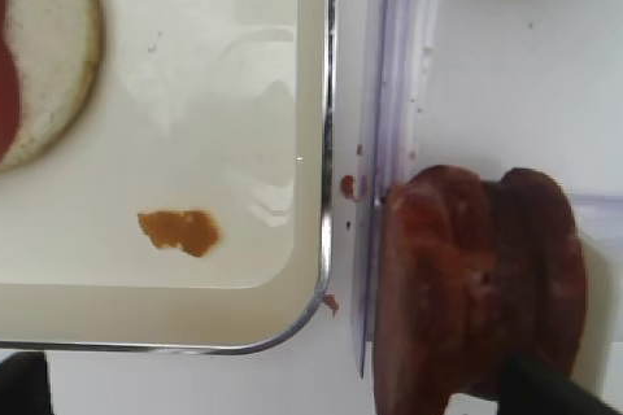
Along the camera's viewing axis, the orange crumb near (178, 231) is 20 cm out.
